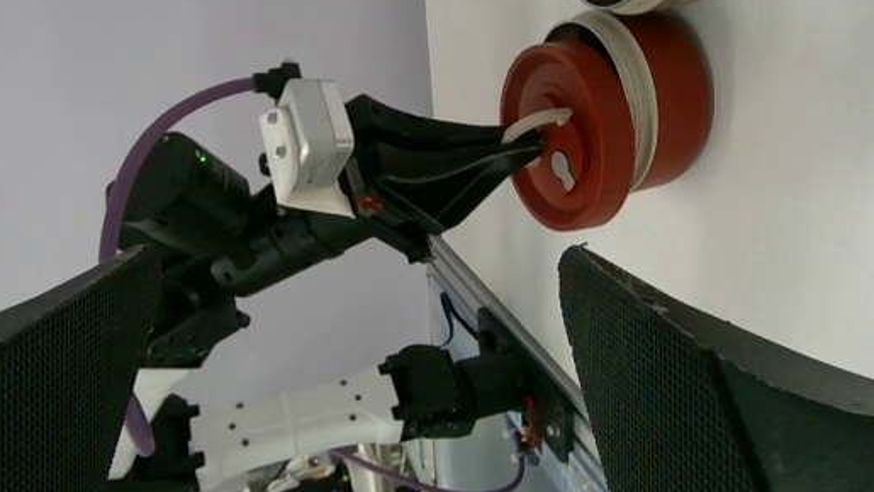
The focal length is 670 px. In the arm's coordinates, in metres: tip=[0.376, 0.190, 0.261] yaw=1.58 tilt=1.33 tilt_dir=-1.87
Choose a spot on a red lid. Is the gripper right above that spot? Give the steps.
Red lid: pixel (554, 75)
Where the gripper would land: right of the picture
Error right in the picture: about -0.207 m
Error up in the picture: about -0.073 m
Picture right, in the arm's axes = (cos(yaw), sin(yaw)) = (cos(1.58), sin(1.58)) = (-0.009, 1.000)
Picture up, in the arm's axes = (-sin(yaw), cos(yaw)) = (-1.000, -0.009)
Move = error right * picture right + error up * picture up = -0.207 * (-0.009, 1.000) + (-0.073) * (-1.000, -0.009) = (0.075, -0.206) m
Goal = tip + move = (0.376, 0.190) + (0.075, -0.206) = (0.451, -0.016) m
Distance to move = sqrt(0.075^2 + (-0.206)^2) = 0.219 m
Lined up (within 0.02 m)? 0.219 >= 0.02, so no
